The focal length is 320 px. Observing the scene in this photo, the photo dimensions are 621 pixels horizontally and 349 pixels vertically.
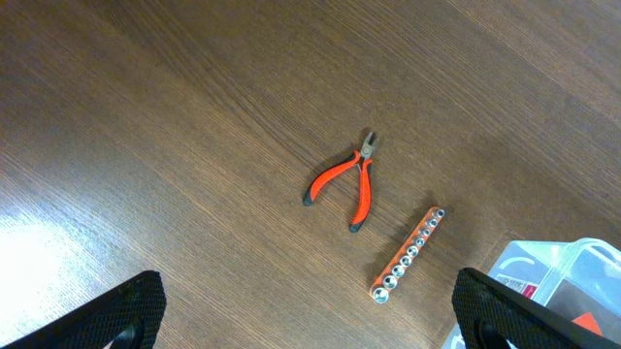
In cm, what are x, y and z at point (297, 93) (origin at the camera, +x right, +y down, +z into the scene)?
(-1.7, -9.5, 36.4)

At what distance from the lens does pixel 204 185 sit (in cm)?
34.7

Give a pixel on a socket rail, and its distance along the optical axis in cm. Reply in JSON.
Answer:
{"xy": [408, 254], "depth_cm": 33.4}

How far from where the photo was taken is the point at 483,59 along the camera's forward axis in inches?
14.95

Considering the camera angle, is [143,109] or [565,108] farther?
[565,108]

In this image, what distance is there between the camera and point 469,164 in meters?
0.363

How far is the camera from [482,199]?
359 mm

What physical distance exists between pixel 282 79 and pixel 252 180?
0.122m

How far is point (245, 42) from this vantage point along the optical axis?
1.209 feet

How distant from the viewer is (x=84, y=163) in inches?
13.55

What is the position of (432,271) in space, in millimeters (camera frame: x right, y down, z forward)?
(133, 106, 347)

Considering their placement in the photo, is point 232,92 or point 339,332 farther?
point 232,92

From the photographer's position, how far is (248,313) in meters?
0.334

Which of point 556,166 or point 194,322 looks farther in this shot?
point 556,166

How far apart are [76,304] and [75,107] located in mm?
215

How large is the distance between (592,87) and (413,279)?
323 mm

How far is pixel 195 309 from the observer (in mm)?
332

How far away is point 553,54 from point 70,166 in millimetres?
583
